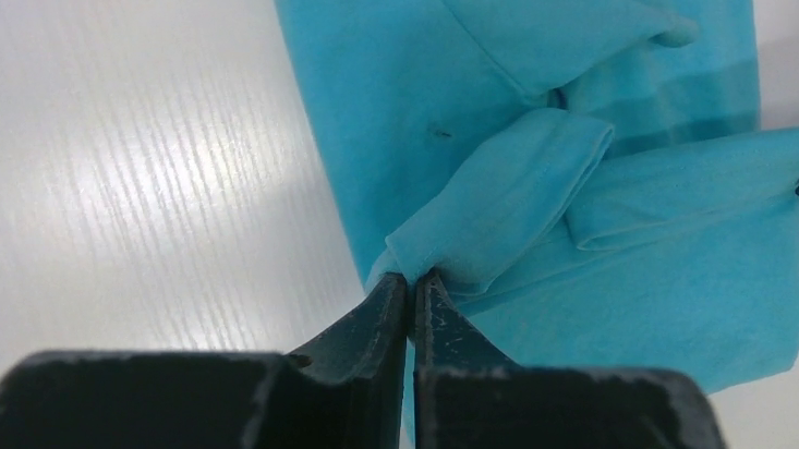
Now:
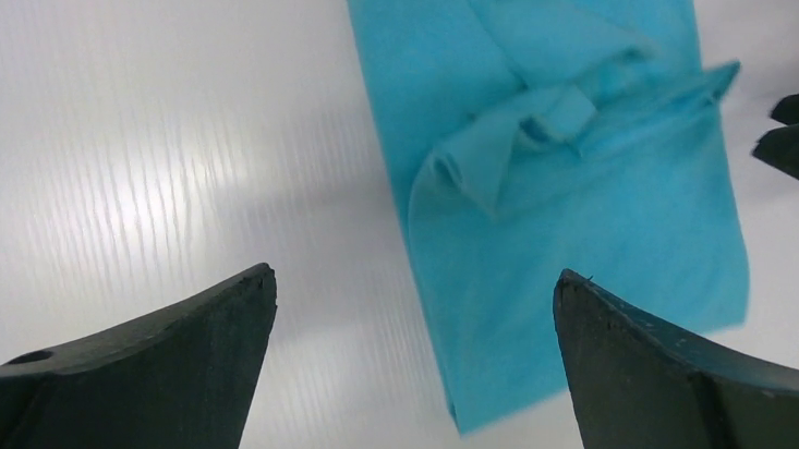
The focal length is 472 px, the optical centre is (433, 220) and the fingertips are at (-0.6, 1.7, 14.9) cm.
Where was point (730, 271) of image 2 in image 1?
[780, 324]
